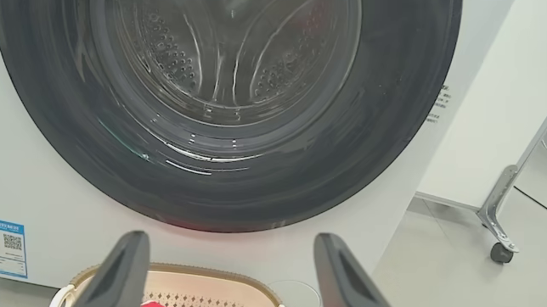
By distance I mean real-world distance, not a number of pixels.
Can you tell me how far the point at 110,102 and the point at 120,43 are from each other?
0.195 feet

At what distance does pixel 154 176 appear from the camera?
44.2 centimetres

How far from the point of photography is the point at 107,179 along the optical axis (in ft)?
1.416

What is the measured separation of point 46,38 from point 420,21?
336 millimetres

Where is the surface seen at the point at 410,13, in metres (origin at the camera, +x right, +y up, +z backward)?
(0.123, 0.124, -0.398)

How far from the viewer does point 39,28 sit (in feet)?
1.193

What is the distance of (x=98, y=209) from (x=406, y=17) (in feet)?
1.298

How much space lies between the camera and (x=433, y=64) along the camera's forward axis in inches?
15.56

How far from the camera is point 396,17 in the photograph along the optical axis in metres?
0.405

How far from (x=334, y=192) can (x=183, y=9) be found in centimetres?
24.3

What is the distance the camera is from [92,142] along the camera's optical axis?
41.4cm

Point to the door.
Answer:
(222,48)

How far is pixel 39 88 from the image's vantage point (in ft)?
1.246

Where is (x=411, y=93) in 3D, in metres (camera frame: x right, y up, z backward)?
(0.129, 0.055, -0.407)

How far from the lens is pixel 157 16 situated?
0.426 metres
